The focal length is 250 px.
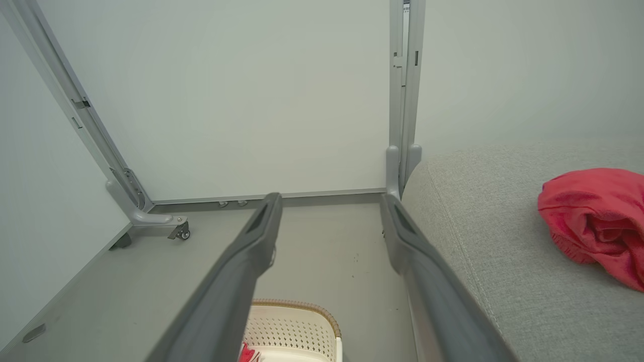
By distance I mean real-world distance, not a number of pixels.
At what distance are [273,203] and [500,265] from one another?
0.938 ft

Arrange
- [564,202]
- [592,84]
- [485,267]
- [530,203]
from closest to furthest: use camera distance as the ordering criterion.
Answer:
[564,202] → [485,267] → [530,203] → [592,84]

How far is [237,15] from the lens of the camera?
62.3 centimetres

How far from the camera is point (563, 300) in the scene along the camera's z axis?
0.22 m

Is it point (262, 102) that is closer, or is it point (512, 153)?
point (512, 153)

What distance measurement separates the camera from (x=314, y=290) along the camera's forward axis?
0.65 meters

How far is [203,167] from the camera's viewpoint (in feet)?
2.90

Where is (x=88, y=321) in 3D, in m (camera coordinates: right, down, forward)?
(-0.659, 0.399, 0.664)

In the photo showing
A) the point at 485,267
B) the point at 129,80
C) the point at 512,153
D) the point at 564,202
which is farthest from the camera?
the point at 129,80

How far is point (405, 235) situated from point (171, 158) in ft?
3.20

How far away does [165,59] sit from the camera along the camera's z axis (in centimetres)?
69.4

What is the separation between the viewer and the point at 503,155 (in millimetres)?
423

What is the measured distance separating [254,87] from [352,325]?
2.230 feet

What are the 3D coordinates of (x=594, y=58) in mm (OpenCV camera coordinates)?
(697, -312, 590)

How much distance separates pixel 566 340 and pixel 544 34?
2.330ft

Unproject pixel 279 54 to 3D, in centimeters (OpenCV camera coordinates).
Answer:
(-11.3, -34.1, 66.5)

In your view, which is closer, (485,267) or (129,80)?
(485,267)

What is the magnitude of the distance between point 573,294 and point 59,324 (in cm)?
113.2

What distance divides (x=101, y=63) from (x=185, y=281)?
703mm

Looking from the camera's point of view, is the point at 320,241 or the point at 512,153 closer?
the point at 512,153

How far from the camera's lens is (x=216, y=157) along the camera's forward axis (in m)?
0.86

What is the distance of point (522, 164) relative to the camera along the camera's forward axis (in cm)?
38.6

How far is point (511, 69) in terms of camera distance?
0.63m
